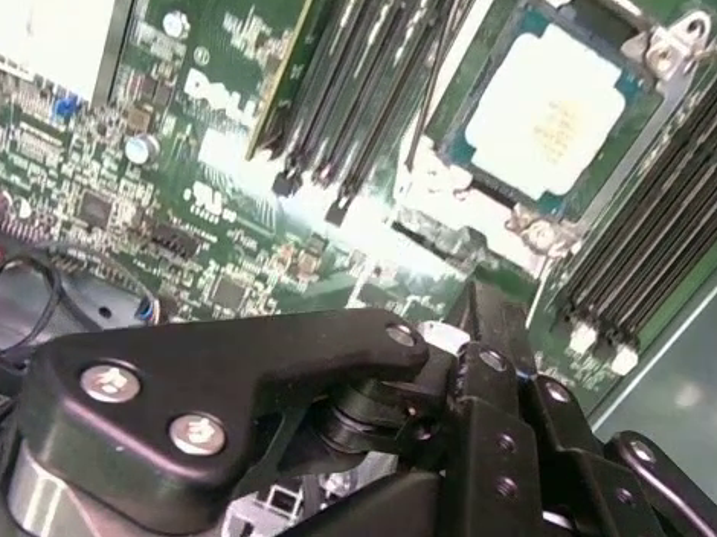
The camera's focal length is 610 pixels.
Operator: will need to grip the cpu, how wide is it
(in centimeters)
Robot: roughly 4.3 cm
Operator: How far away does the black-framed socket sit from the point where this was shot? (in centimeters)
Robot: roughly 21.4 cm
